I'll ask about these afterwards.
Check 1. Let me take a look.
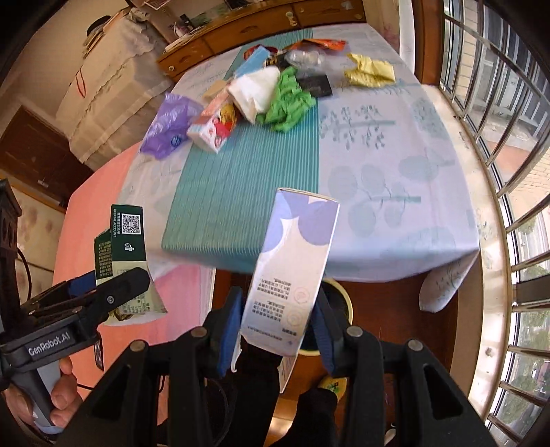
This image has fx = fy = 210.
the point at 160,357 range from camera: 65 millimeters.
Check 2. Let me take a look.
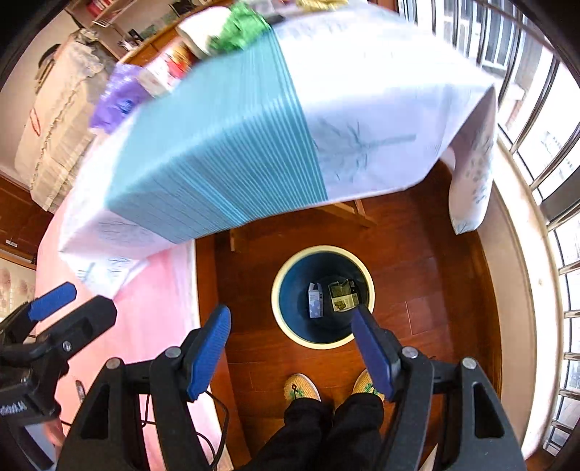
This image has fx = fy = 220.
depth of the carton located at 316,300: 699 millimeters.
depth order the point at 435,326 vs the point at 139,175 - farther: The point at 435,326.
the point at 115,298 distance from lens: 340 millimeters.
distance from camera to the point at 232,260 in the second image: 850 millimeters.
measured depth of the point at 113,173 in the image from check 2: 192 millimeters.
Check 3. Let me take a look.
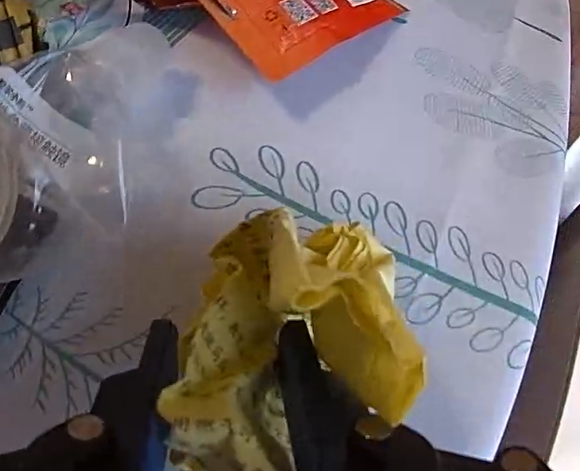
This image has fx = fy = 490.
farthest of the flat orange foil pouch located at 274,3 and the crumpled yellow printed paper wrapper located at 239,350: The flat orange foil pouch.
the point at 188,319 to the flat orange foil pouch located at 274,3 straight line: 127 millimeters.
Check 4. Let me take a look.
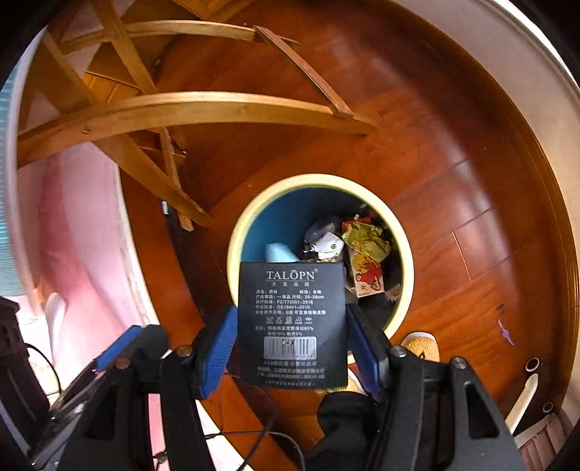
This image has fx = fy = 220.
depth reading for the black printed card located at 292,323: 104 millimeters.
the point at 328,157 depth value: 470 millimeters.
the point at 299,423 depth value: 558 millimeters.
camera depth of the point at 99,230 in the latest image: 323 millimeters.
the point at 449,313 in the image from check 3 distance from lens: 153 millimeters.
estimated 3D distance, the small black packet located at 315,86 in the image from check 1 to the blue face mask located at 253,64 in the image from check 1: 148 millimeters.
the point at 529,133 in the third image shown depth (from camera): 199 millimeters.
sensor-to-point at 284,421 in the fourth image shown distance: 581 millimeters.
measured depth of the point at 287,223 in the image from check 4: 361 millimeters.
